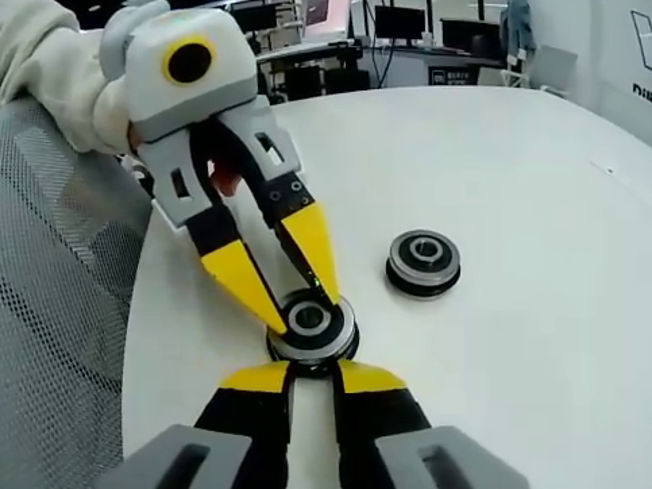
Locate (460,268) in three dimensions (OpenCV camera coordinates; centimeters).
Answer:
(8.6, 1.6, 16.8)

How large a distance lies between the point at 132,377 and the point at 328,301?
0.119m

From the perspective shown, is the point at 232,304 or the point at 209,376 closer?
the point at 209,376

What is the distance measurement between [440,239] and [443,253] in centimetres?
1.2

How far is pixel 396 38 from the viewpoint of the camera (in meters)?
2.069

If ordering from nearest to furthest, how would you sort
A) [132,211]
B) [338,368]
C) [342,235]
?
[338,368]
[342,235]
[132,211]

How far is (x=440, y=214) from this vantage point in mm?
211

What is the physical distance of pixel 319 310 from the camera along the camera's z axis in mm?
131

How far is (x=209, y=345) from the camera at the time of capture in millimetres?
140

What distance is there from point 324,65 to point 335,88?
713mm

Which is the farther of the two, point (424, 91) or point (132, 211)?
point (424, 91)

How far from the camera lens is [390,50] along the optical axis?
6.276 feet

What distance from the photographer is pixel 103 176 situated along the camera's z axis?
0.723 ft

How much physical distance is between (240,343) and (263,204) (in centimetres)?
7.4

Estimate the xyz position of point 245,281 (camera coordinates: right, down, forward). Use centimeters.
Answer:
(-3.4, 1.6, 11.7)

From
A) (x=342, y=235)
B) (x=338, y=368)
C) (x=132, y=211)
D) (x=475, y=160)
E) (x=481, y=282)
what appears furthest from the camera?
(x=475, y=160)

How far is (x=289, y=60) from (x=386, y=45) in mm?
2185

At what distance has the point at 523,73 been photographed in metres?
1.581

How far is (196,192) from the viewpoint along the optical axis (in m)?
0.130

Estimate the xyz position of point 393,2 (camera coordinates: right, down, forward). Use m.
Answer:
(1.132, -3.665, 3.127)

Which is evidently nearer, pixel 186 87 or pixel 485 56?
pixel 186 87

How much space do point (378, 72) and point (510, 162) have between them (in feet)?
7.673

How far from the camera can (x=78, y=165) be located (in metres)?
0.192
